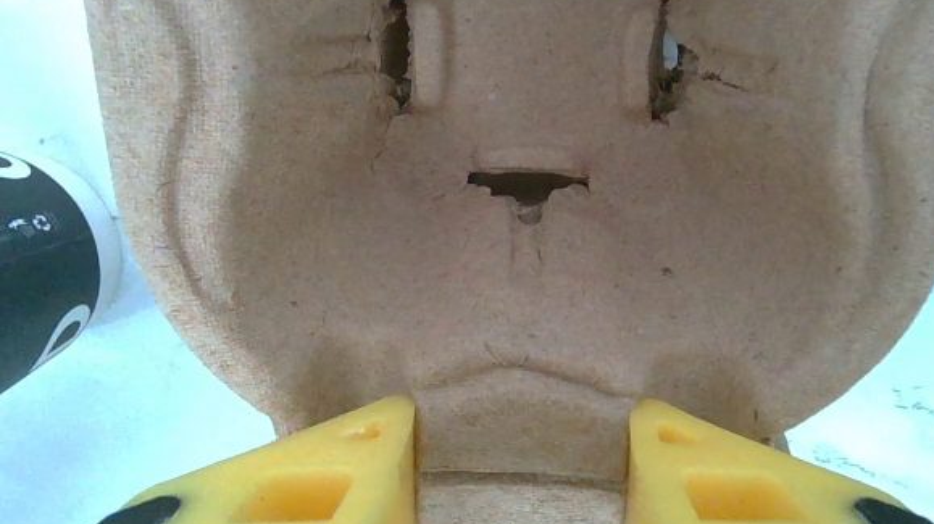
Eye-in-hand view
Prompt: For the carrier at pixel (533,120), what's the left/right correction for the gripper?
Response: Right: 0.2 cm.

Prompt: What's the z-distance of the carrier from the camera?
Response: 12.9 cm.

Prompt: In its own camera frame, must the tool tip rise or drop to point straight at the carrier?
Response: Up.

